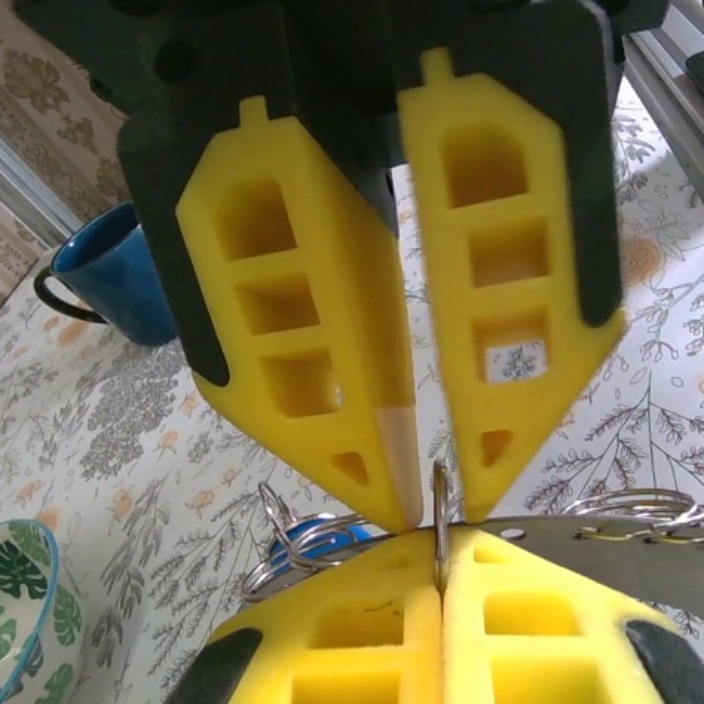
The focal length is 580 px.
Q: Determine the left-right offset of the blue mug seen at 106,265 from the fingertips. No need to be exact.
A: 23 centimeters to the left
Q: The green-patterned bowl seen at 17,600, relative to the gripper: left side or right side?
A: Left
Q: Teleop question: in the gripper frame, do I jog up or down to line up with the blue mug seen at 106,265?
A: Down
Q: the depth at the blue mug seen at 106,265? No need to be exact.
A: 40 centimeters
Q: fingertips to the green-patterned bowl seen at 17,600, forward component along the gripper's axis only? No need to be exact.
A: 14 centimeters
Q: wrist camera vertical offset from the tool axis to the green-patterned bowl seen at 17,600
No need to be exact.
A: 18 centimeters down
